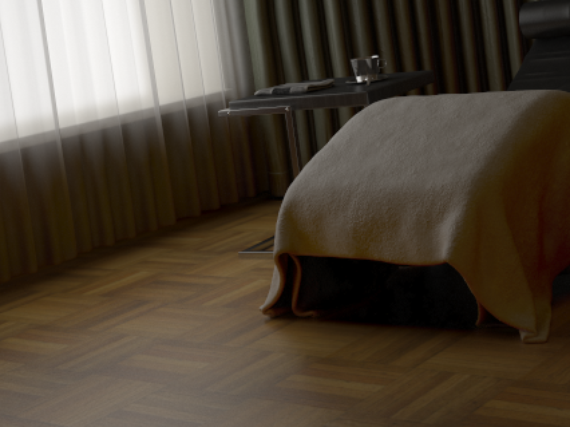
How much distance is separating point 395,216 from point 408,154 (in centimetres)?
19

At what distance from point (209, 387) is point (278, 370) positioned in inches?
6.5

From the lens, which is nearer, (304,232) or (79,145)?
(304,232)

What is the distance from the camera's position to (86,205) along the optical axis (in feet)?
13.9

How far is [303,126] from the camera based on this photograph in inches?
190

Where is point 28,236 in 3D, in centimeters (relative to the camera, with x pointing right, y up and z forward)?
(-84, -7, 401)

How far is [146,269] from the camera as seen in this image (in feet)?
13.2

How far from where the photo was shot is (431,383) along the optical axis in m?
2.56

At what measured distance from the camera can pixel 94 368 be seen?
3.04m

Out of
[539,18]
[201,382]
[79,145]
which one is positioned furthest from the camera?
[79,145]

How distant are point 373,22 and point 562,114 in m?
1.87

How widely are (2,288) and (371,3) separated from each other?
71.8 inches

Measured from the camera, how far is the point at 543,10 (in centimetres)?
395

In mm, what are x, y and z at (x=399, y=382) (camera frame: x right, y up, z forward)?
(248, -359, 2603)

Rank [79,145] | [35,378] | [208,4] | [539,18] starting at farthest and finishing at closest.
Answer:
[208,4] → [79,145] → [539,18] → [35,378]

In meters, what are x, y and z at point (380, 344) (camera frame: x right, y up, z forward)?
(0.23, -0.31, 2.87)

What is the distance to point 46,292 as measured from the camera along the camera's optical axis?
391cm

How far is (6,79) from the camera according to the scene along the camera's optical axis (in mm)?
3919

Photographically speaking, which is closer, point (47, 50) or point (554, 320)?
point (554, 320)

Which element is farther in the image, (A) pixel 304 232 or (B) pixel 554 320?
(A) pixel 304 232

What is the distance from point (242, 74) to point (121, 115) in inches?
25.6

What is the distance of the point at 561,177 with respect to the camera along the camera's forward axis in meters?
2.99

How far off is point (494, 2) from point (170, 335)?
2322 millimetres
